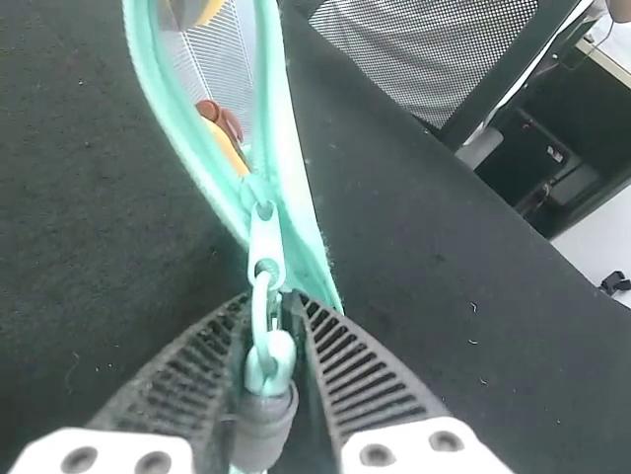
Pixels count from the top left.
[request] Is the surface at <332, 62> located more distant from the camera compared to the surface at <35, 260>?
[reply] yes
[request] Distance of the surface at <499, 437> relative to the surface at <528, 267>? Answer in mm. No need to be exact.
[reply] 185 mm
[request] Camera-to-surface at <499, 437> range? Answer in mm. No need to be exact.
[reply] 296 mm
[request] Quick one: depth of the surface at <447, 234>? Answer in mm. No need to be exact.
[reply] 408 mm
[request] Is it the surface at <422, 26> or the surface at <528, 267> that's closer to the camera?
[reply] the surface at <528, 267>
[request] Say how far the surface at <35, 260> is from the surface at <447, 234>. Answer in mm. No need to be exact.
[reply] 320 mm
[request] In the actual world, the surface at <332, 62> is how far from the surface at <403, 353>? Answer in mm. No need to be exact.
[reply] 354 mm
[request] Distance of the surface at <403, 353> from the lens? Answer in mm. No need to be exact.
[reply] 308 mm
